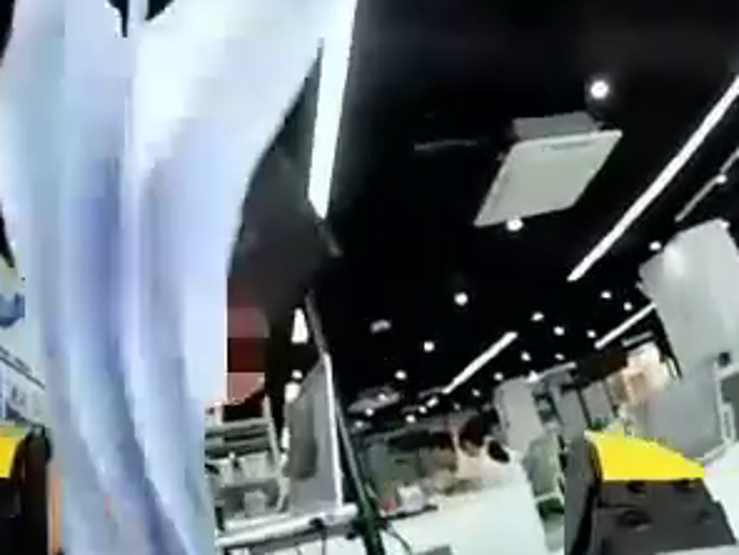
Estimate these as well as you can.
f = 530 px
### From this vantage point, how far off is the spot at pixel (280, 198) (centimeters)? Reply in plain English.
The distance from the camera to the spot at pixel (280, 198) is 86.4 centimeters.

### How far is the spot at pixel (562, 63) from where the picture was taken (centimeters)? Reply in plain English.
The distance from the camera to the spot at pixel (562, 63) is 303.0 centimeters.

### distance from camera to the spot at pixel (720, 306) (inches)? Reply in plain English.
The distance from the camera to the spot at pixel (720, 306) is 219.1 inches.

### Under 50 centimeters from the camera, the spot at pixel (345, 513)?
no

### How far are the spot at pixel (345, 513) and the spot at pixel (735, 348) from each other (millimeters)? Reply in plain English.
distance from the spot at pixel (345, 513) to the spot at pixel (735, 348) is roughly 6395 millimeters

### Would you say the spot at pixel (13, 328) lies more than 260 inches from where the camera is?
no

